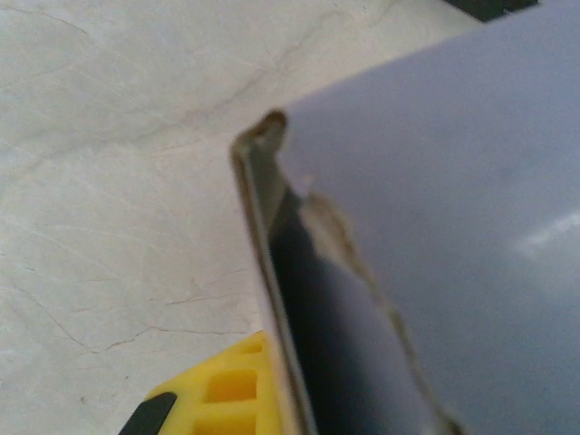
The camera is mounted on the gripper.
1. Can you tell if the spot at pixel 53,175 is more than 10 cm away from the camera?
Yes.
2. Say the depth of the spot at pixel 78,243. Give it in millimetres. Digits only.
209
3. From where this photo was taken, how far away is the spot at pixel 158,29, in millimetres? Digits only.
222
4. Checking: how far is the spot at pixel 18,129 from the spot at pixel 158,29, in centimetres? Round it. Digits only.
10
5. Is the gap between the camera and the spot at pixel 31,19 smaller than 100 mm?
No.
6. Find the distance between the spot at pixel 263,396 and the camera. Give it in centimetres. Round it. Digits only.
6
